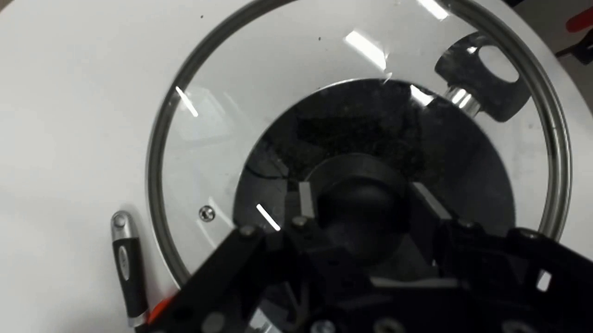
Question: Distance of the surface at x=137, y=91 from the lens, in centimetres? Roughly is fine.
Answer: around 40 cm

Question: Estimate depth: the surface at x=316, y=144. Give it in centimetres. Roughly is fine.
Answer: around 20 cm

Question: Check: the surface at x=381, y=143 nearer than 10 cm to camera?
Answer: no

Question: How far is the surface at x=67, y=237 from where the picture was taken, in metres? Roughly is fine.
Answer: around 0.41 m

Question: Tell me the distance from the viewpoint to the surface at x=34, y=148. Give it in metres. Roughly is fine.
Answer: around 0.41 m

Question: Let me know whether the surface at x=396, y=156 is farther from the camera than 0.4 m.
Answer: no

